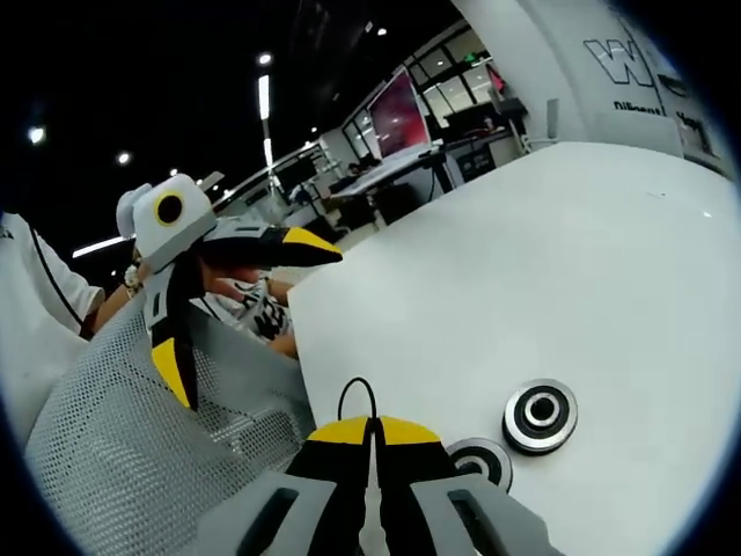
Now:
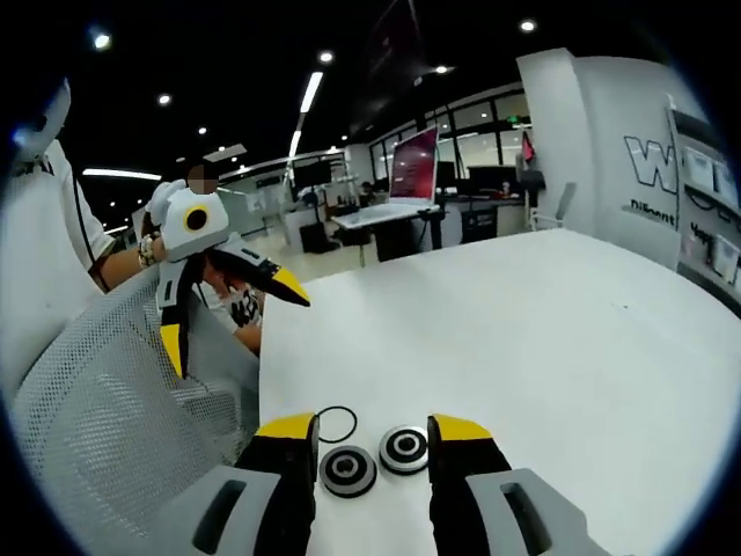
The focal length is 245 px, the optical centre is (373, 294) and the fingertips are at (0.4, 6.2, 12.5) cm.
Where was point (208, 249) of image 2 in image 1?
[197, 244]
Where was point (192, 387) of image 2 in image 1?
[233, 421]
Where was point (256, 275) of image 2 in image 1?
[262, 248]
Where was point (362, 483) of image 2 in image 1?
[504, 483]
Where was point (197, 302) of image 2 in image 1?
[204, 318]
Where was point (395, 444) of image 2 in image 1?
[526, 411]
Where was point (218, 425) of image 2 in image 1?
[277, 453]
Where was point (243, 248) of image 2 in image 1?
[237, 227]
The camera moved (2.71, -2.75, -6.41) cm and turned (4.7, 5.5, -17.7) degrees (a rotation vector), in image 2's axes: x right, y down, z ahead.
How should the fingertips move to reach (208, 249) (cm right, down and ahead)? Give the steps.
In image 1: (197, 244)
Lens distortion: too large to triangulate
Estimated depth ≈ 22.2 cm
Right of the camera ≈ -18.1 cm
Down from the camera ≈ -4.9 cm
From the fingertips = (right, down, depth) - fingertips = (-18.1, -4.9, 22.2) - (0.4, 6.2, 12.5) = (-18.5, -11.1, 9.7) cm
Between the fingers? no
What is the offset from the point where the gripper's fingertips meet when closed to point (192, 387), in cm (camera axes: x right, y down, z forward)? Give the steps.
In image 1: (233, 421)
Lens distortion: too large to triangulate
Estimated depth ≈ 18.3 cm
Right of the camera ≈ -18.1 cm
Down from the camera ≈ 9.3 cm
From the fingertips = (right, down, depth) - fingertips = (-18.1, 9.3, 18.3) - (0.4, 6.2, 12.5) = (-18.5, 3.1, 5.8) cm
Between the fingers? no
